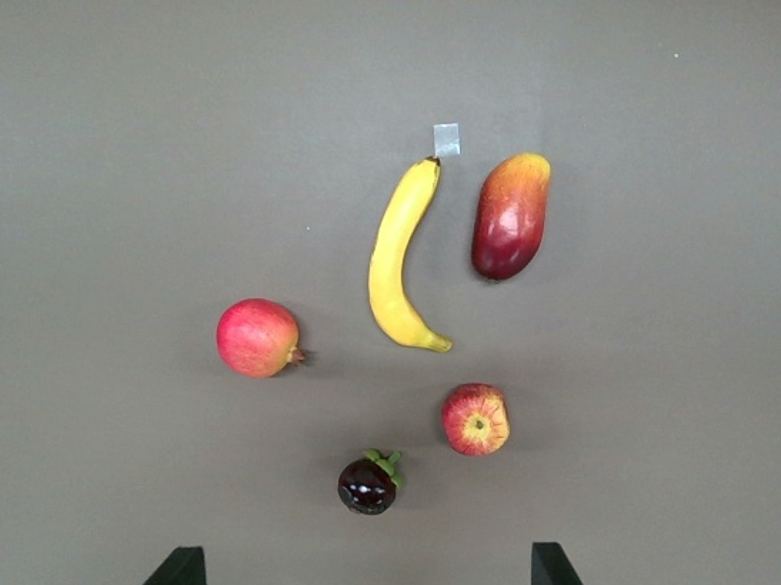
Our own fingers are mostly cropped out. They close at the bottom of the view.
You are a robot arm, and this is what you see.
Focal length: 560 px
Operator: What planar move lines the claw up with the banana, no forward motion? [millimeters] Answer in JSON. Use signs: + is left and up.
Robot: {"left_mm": 0, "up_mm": 59}
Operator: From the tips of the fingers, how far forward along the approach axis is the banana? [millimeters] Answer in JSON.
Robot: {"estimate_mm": 384}
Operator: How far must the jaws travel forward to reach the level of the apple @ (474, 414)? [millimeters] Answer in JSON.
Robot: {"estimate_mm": 364}
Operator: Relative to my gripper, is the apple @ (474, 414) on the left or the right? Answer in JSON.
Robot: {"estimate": "right"}
